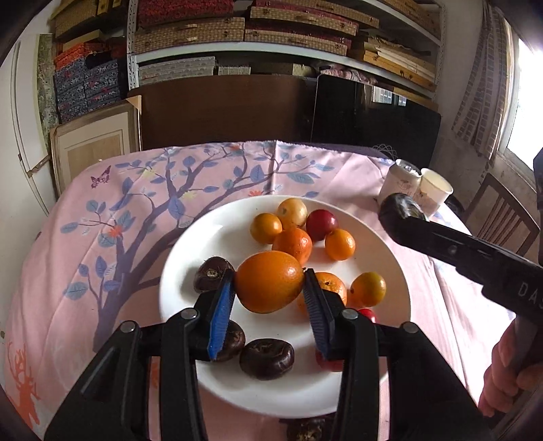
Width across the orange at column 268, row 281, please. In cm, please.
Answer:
3.8
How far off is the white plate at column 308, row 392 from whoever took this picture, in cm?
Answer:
12.3
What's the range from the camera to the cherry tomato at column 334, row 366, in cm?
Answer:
13.0
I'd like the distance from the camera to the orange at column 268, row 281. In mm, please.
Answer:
103
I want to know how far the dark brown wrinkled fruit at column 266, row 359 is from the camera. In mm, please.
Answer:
124
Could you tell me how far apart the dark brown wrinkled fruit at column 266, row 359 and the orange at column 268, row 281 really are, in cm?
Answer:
7.0
